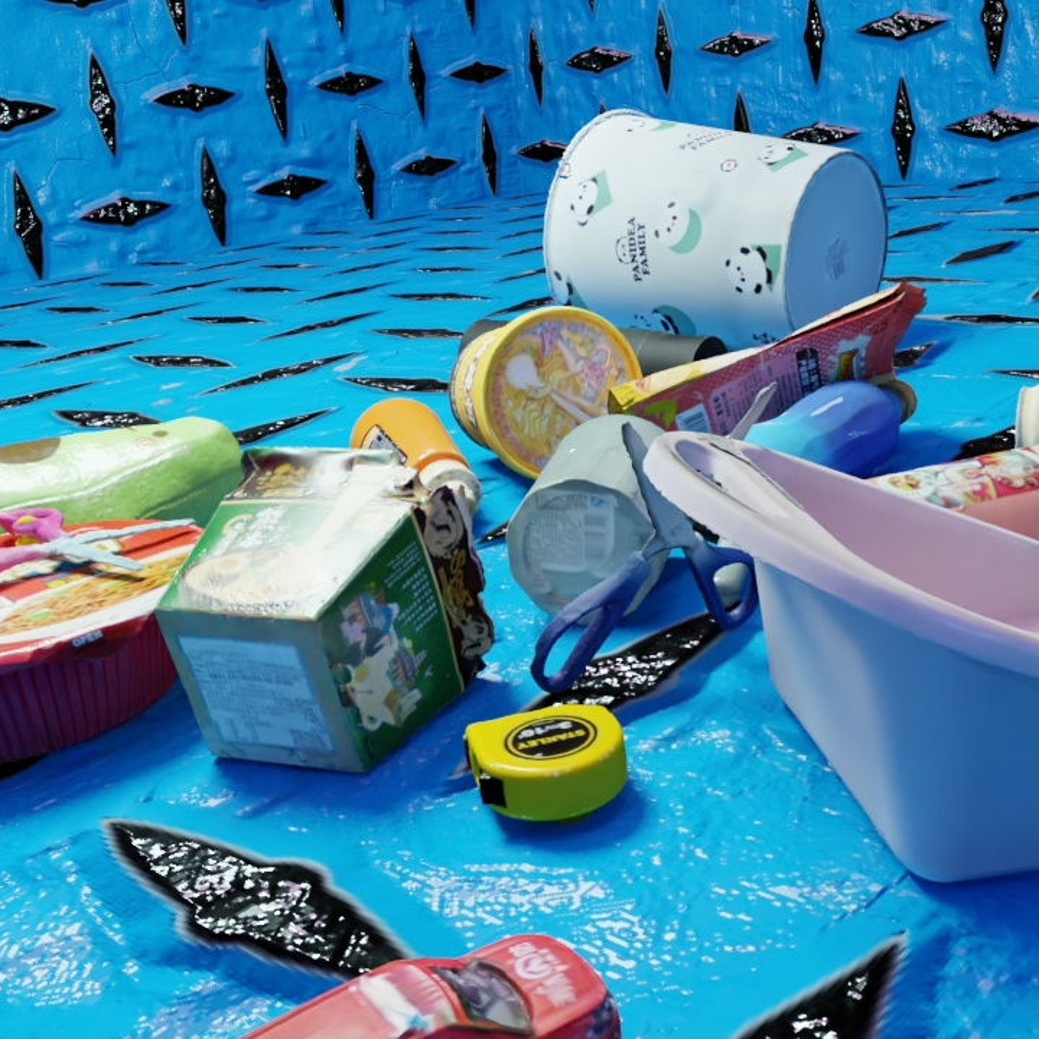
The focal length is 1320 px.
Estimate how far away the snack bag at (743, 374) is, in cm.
87.2
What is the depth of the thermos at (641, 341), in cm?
109.8
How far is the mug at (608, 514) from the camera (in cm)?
69.3
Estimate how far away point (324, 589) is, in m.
0.519
